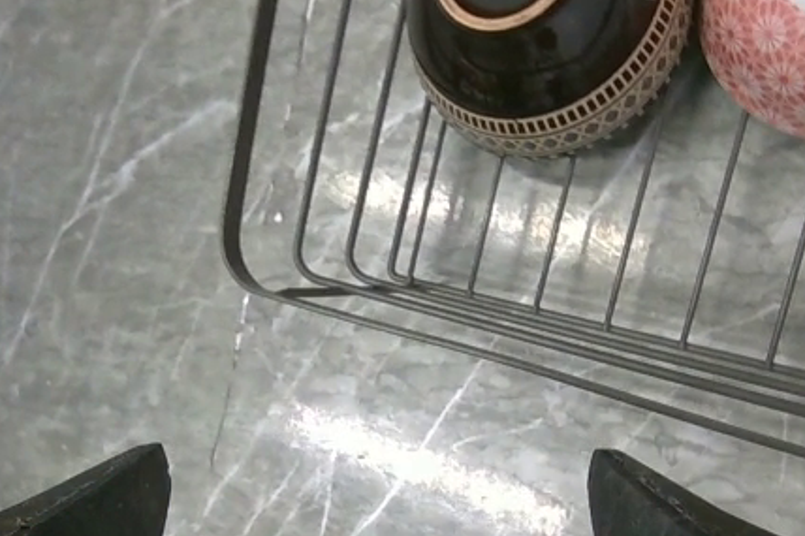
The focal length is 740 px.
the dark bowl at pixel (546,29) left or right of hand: right
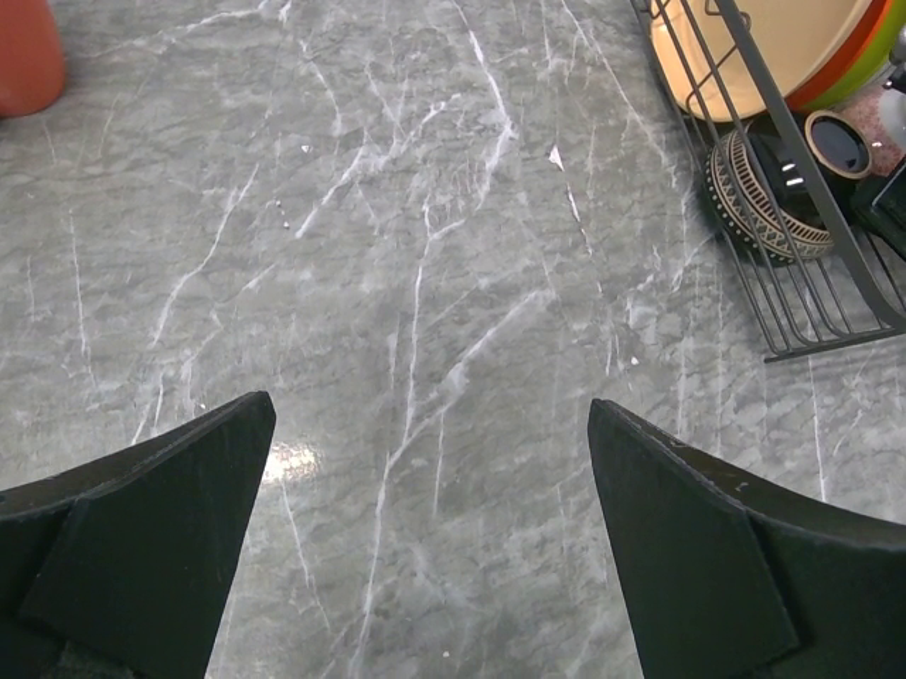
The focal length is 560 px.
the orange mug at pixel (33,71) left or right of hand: left
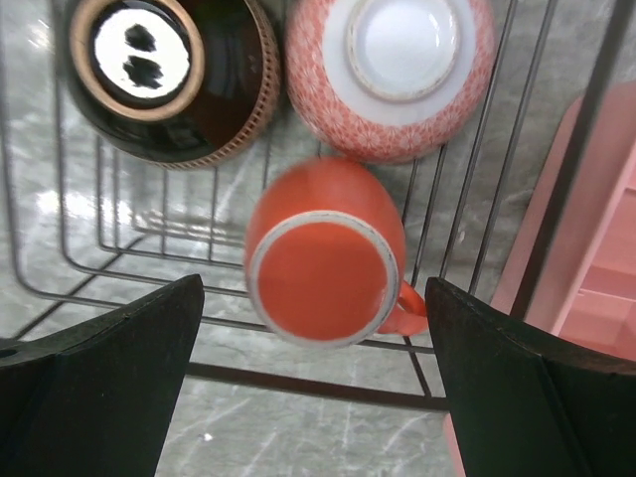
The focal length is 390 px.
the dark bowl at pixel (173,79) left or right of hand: left
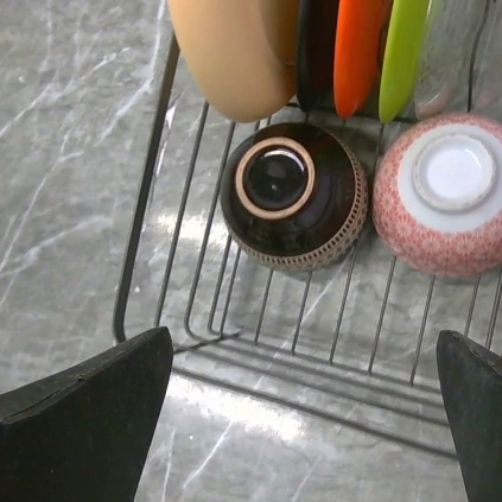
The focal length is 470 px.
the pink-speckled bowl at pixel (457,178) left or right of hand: right
